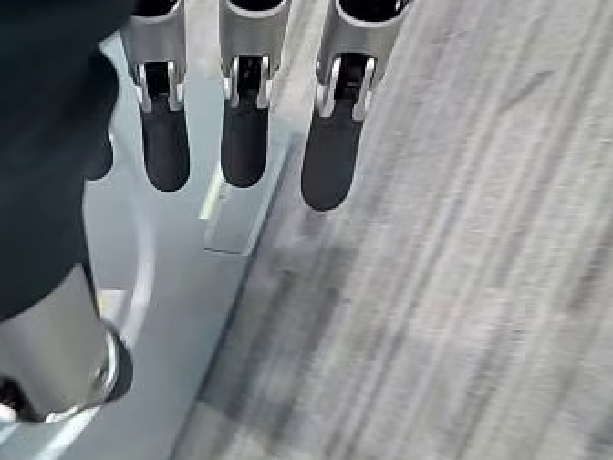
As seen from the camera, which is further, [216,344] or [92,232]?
[216,344]

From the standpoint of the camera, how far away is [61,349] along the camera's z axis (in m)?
0.102

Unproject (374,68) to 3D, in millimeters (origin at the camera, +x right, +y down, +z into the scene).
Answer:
(15, -37, 137)

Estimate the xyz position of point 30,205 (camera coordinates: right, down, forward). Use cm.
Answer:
(-3.9, -0.4, 7.5)

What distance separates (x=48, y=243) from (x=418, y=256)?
617mm

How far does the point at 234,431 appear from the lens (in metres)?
0.764

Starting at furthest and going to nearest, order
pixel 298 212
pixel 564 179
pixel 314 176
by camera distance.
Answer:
pixel 298 212
pixel 564 179
pixel 314 176

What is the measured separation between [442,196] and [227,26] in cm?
55.4

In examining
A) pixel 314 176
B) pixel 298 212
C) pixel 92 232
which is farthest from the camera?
pixel 298 212

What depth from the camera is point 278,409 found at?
0.737 m

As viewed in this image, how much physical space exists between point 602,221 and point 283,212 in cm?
33.2

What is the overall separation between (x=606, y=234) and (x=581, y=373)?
134mm

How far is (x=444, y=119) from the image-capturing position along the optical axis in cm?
68.1

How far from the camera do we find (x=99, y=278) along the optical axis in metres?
0.522

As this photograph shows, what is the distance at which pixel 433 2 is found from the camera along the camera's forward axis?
2.298 feet

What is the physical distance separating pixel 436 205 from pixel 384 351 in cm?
17.6

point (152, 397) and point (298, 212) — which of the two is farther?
point (298, 212)

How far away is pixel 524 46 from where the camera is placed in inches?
25.73

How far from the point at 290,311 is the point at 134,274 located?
0.826 feet

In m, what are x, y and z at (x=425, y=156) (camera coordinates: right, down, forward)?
(0.130, -0.083, 0.685)

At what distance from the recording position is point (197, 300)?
0.648 metres

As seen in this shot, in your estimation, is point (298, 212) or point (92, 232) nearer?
point (92, 232)

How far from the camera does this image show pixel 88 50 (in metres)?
0.069
